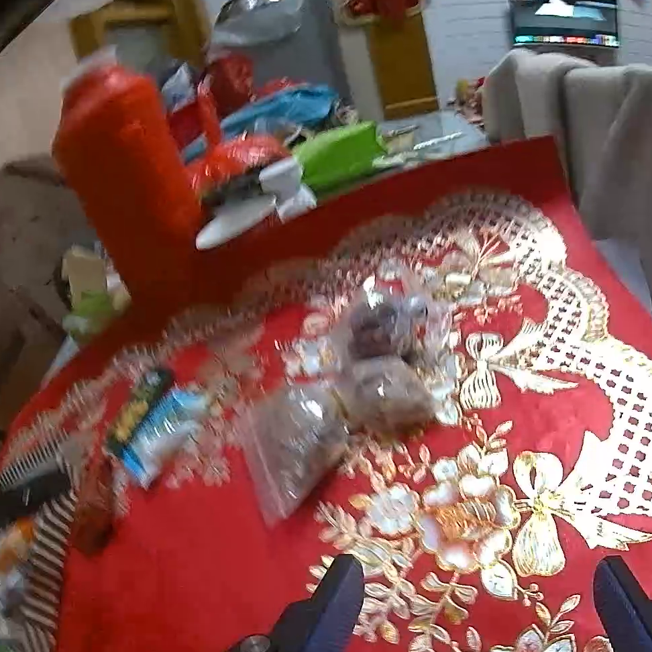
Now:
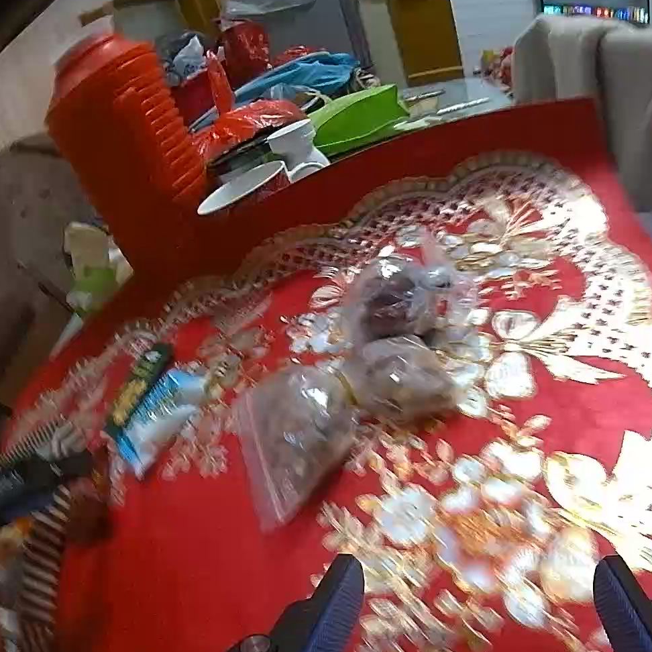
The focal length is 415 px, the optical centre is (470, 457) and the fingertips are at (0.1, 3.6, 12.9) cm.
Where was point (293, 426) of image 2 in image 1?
[294, 434]
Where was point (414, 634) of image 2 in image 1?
[403, 611]
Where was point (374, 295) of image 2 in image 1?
[360, 322]
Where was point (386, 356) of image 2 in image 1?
[372, 374]
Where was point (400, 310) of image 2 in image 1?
[384, 334]
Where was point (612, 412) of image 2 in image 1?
[571, 417]
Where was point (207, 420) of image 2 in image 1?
[209, 435]
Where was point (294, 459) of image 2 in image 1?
[295, 464]
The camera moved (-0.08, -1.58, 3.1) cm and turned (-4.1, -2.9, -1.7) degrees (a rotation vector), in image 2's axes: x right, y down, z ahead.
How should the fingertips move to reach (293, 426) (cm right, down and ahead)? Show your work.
Same point in image 1: (294, 434)
Lens distortion: small
With the camera's turn undone = (294, 434) rotated by (4.1, 2.9, 1.7) degrees = (318, 400)
Parallax in y = 400 - 426 = -26 px
Pixels from centre = 400 - 457 = -57 px
Depth = (focal length · move down - pixels from centre · move ahead) / parallax = (415 · (-1.58) - (-57) · 3.1) / (-26) = (-655.7 - (-176.7)) / (-26) = -479 / (-26) = 18.4 cm
Right of the camera ≈ -8.4 cm
Down from the camera ≈ -1.5 cm
From the fingertips = (right, down, depth) - fingertips = (-8.4, -1.5, 18.4) - (0.1, 3.6, 12.9) = (-8.5, -5.1, 5.5) cm
Between the fingers? no
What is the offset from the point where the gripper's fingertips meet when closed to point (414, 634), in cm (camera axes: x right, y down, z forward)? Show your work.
Same point in image 1: (403, 611)
Lens distortion: large, but it mostly cancels out here
With the camera's turn undone = (403, 611) rotated by (4.1, 2.9, 1.7) degrees = (422, 575)
Parallax in y = 575 - 634 = -59 px
Pixels from centre = 575 - 457 = 118 px
Depth = (focal length · move down - pixels from centre · move ahead) / parallax = (415 · (-1.58) - 118 · 3.1) / (-59) = (-655.7 - 365.8) / (-59) = -1021.5 / (-59) = 17.3 cm
Right of the camera ≈ -2.5 cm
Down from the camera ≈ 8.0 cm
From the fingertips = (right, down, depth) - fingertips = (-2.5, 8.0, 17.3) - (0.1, 3.6, 12.9) = (-2.6, 4.4, 4.4) cm
Between the fingers? no
